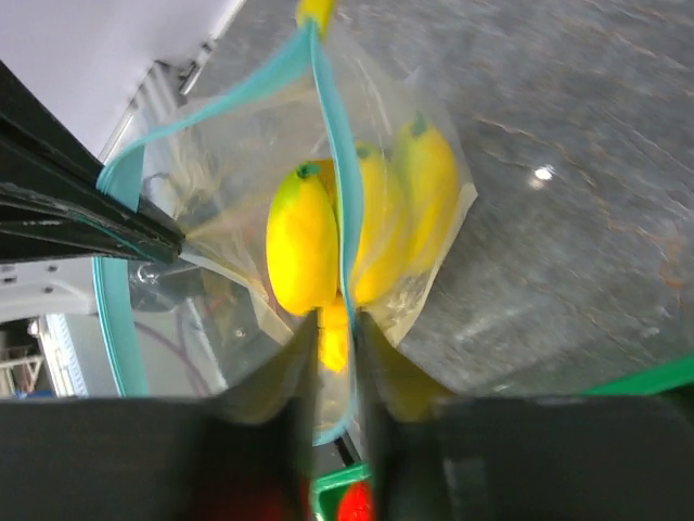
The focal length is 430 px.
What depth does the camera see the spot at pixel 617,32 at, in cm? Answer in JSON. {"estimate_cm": 28.0}
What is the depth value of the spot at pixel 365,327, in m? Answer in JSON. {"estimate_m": 0.125}
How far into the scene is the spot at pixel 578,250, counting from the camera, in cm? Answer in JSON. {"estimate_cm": 29.7}
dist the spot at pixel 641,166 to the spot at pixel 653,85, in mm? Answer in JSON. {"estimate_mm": 52}
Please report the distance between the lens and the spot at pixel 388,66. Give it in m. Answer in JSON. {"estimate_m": 0.379}
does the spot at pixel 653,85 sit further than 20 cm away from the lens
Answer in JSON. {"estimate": true}
